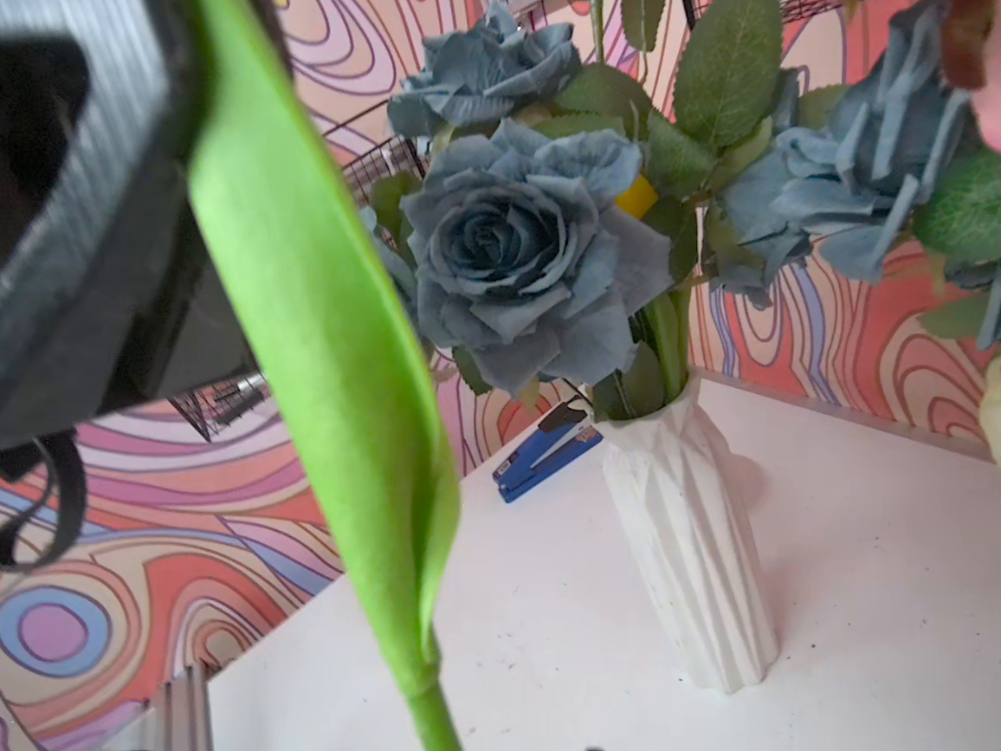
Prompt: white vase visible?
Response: yes

